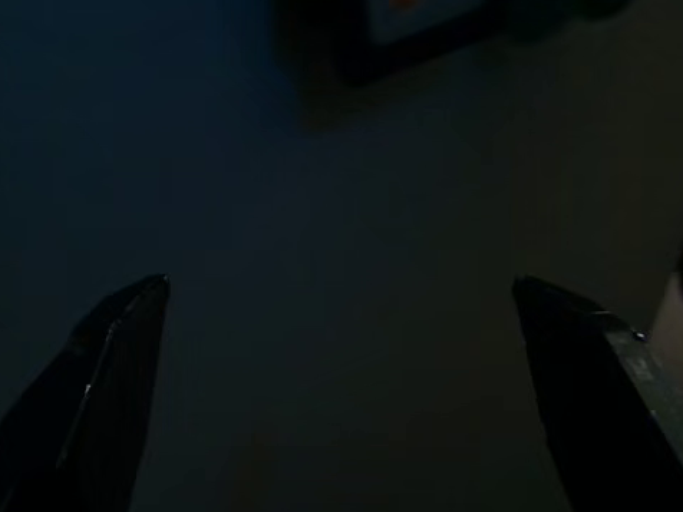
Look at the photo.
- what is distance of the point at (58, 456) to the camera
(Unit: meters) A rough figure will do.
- I'd estimate 0.07 m.
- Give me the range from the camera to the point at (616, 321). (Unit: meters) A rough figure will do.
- I'd estimate 0.09 m.
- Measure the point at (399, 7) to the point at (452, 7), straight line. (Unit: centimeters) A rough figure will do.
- 3 cm
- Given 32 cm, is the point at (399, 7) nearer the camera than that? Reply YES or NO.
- YES.
